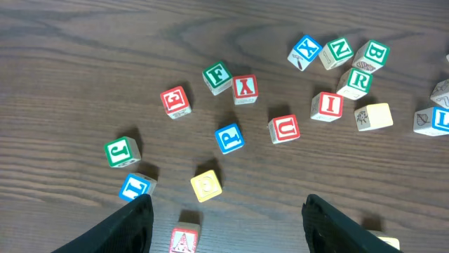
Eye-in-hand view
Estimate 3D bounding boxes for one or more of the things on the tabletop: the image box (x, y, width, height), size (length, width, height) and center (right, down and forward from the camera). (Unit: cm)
green letter cube: [105, 137, 36, 30]; [3.4, 3.2, 3.1]; [-12.8, 3.5, 29.4] cm
red letter cube: [268, 115, 32, 29]; [3.3, 3.1, 3.1]; [7.6, 0.5, 30.2] cm
red letter cube: [161, 86, 31, 33]; [3.4, 3.1, 3.0]; [-6.3, -3.0, 30.7] cm
yellow letter cube: [354, 103, 40, 28]; [3.2, 3.1, 3.1]; [19.9, -1.1, 30.5] cm
red letter cube: [311, 92, 33, 30]; [3.4, 3.3, 3.1]; [13.6, -2.4, 30.7] cm
red letter cube: [232, 74, 26, 31]; [3.2, 3.1, 3.1]; [2.6, -4.8, 31.1] cm
green letter cube: [203, 61, 29, 35]; [3.3, 3.3, 3.0]; [-1.0, -6.3, 31.3] cm
green letter cube: [319, 37, 35, 33]; [3.3, 3.2, 3.0]; [15.7, -10.0, 32.1] cm
blue letter cube: [288, 35, 34, 36]; [3.4, 3.1, 3.0]; [11.2, -10.2, 32.1] cm

